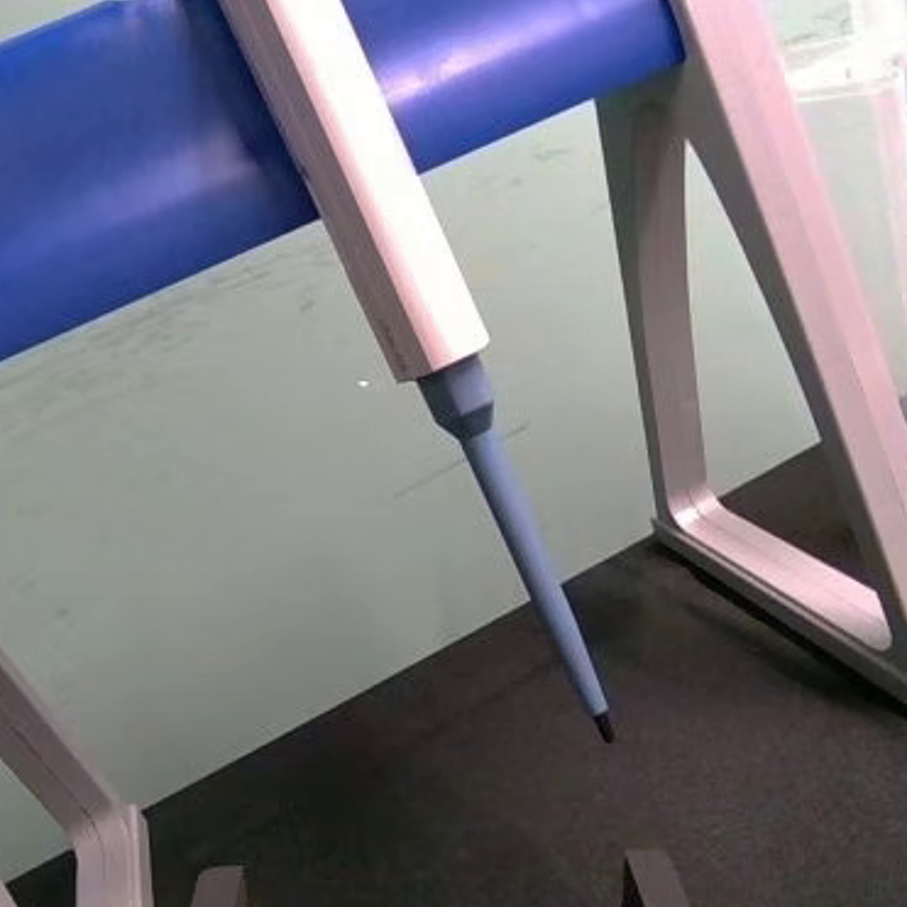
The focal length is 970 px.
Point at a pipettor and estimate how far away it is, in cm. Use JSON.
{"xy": [348, 162], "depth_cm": 21.6}
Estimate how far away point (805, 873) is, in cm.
25.9
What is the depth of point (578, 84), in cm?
25.5
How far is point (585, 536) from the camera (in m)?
0.777
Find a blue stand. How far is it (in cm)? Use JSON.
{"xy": [103, 174], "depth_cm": 23.7}
